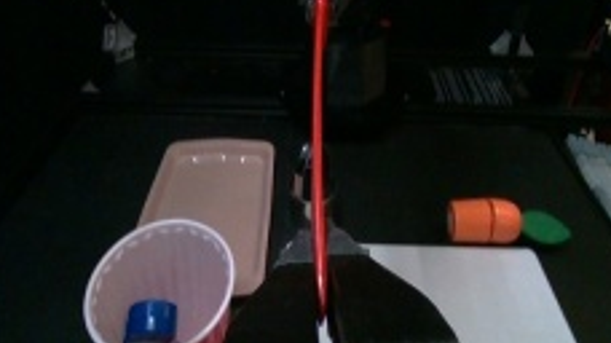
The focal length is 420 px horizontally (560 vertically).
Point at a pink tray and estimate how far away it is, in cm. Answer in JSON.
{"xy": [226, 186], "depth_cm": 49.5}
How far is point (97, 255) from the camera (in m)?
0.422
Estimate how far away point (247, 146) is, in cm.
53.3
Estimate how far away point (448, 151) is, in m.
0.543
